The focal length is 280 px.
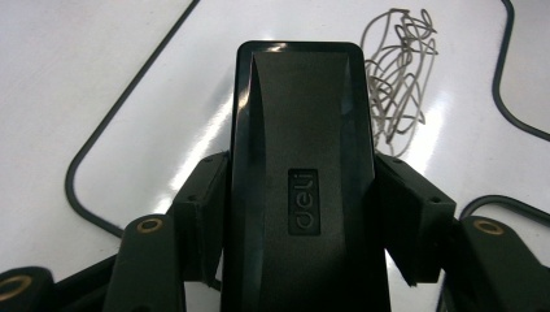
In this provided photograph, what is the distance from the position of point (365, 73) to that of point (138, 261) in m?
0.085

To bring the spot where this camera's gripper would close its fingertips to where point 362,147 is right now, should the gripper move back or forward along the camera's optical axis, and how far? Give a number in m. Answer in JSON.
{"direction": "back", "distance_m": 0.027}

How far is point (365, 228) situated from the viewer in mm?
78

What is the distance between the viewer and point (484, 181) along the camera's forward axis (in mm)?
125

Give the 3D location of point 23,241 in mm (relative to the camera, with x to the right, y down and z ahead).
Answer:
(-103, 35, 115)

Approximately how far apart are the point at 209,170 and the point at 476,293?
0.067m

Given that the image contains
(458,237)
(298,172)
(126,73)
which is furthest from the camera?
(126,73)

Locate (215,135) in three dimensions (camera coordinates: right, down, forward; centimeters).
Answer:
(-2.7, -0.9, 12.8)

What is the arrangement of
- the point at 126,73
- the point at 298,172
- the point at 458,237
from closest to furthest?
the point at 458,237 < the point at 298,172 < the point at 126,73

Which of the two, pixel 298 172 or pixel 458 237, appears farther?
pixel 298 172

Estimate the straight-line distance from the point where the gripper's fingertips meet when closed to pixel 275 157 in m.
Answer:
0.032

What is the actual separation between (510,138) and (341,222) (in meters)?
0.111

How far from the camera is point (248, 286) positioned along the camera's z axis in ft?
0.233

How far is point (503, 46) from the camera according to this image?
0.150m

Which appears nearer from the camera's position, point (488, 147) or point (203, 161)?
point (203, 161)

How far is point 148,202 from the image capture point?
4.64 inches

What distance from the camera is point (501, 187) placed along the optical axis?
0.124 metres

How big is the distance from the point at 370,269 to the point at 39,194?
136 mm

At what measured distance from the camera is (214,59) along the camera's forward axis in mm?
141

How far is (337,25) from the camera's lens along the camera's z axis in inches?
5.91

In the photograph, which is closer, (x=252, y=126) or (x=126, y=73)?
(x=252, y=126)

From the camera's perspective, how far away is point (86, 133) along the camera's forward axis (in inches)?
5.11

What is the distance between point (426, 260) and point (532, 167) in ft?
0.342

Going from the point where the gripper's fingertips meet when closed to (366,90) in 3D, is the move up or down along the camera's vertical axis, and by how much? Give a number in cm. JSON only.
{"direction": "up", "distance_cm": 2.9}

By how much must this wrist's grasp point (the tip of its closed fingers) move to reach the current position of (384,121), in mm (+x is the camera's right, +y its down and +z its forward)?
(42, -24, 19)

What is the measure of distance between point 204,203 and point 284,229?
0.077ft

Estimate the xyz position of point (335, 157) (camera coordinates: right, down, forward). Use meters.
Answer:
(0.018, 0.001, 0.084)
